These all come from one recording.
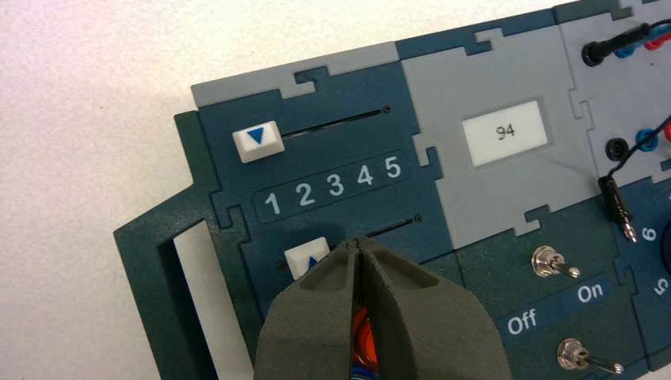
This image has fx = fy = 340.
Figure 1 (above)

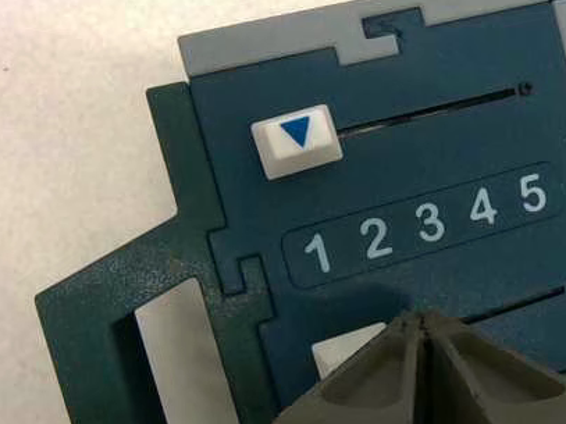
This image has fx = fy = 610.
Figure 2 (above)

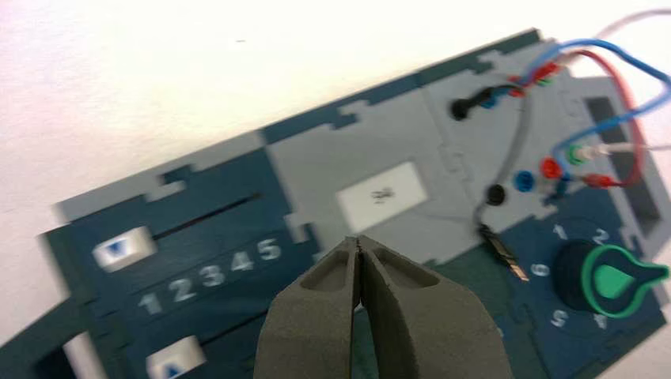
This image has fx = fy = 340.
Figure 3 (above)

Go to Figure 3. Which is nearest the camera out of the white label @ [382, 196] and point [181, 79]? The white label @ [382, 196]
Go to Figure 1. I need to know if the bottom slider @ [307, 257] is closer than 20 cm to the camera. Yes
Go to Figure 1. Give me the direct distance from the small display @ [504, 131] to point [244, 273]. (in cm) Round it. 15 cm
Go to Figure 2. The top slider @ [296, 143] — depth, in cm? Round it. 14 cm
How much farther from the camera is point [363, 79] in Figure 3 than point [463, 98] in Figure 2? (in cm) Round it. 14 cm
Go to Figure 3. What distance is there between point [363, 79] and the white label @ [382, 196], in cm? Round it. 14 cm
